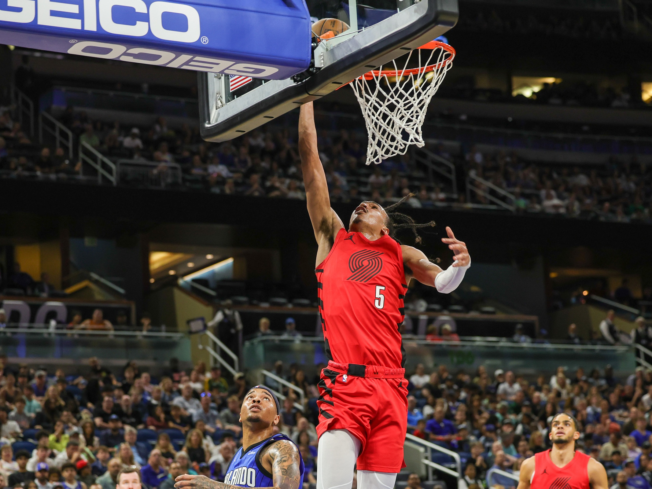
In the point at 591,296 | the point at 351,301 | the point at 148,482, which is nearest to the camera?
the point at 351,301

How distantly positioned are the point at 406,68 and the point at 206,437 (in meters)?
7.14

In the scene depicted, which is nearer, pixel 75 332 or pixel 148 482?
pixel 148 482

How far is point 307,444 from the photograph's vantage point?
39.4 feet

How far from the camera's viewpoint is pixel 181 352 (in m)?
16.2

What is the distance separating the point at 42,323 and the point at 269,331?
427cm

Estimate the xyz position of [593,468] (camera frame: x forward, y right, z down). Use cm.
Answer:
(642, 188, 157)

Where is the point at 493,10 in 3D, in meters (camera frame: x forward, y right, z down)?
(29.26, 5.37, -7.50)

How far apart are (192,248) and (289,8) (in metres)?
21.3

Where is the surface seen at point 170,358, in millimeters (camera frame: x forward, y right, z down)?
(15948, -2709, 1997)

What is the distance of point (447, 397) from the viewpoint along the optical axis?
50.9 ft

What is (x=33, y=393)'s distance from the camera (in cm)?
1266

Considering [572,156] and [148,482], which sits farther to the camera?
[572,156]

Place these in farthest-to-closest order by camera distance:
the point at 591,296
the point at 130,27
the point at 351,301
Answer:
the point at 591,296 → the point at 351,301 → the point at 130,27

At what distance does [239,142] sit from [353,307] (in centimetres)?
1806

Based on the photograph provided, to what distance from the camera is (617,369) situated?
1898 cm

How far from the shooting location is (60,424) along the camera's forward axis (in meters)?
11.3

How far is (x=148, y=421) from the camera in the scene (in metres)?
12.7

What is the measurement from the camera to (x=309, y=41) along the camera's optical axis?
14.9 feet

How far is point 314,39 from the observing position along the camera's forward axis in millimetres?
4664

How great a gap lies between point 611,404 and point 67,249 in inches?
521

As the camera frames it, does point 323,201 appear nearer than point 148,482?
Yes

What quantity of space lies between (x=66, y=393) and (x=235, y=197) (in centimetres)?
850
